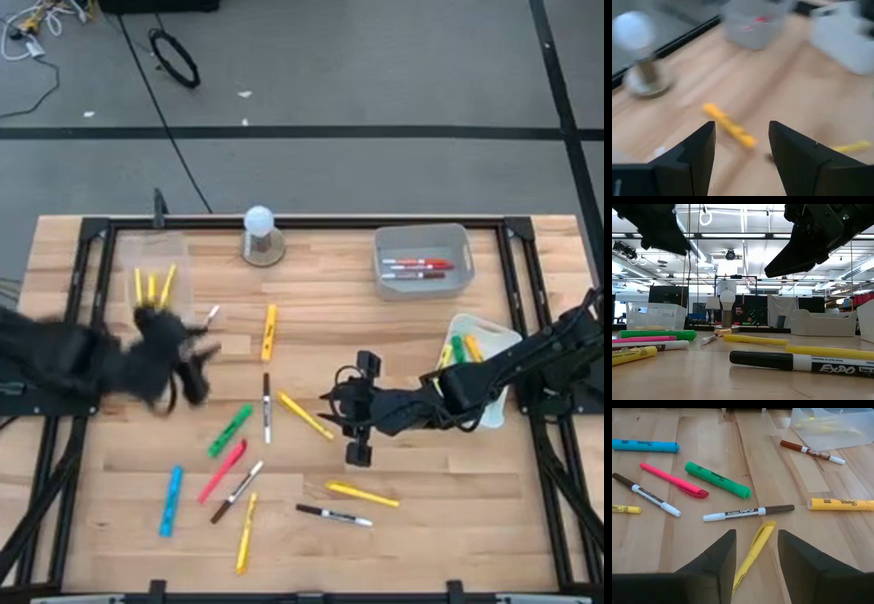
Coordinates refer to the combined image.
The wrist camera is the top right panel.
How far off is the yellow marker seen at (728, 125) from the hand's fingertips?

around 20.5 centimetres

